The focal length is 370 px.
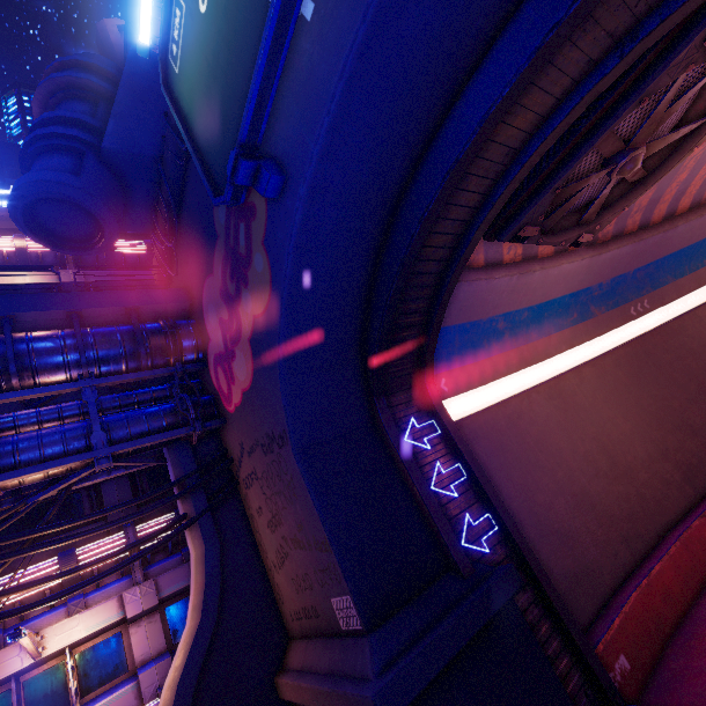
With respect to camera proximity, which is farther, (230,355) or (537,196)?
(230,355)

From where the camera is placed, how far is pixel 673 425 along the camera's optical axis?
51.6 feet

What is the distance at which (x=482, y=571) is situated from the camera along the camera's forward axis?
8685 mm

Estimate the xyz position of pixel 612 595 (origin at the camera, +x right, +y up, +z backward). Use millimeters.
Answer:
(7650, -7149, -11033)

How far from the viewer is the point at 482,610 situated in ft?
25.4

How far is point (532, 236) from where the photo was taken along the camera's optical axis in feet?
34.5

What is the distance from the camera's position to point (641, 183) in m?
11.5

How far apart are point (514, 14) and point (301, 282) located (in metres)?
5.78

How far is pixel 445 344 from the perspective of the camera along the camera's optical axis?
488 inches

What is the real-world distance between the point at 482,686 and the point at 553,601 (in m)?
3.22

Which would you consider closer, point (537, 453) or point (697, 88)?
point (697, 88)

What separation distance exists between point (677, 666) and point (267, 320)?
13146 mm

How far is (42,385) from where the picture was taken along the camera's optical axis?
34.0 ft

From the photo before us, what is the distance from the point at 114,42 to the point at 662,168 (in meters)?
45.6

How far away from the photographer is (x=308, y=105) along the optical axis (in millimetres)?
6238

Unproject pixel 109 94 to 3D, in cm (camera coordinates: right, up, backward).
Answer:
(-845, 896, -1270)

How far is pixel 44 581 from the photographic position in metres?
8.71

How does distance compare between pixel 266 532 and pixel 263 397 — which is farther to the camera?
pixel 266 532

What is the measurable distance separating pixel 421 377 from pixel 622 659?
27.9 feet

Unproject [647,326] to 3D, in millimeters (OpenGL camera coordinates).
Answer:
(14802, 1304, -18765)

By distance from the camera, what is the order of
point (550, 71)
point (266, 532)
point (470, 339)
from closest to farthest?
point (550, 71) → point (266, 532) → point (470, 339)

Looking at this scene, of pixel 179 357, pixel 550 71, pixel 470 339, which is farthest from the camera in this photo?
pixel 470 339

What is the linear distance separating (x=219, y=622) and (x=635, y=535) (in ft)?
43.8
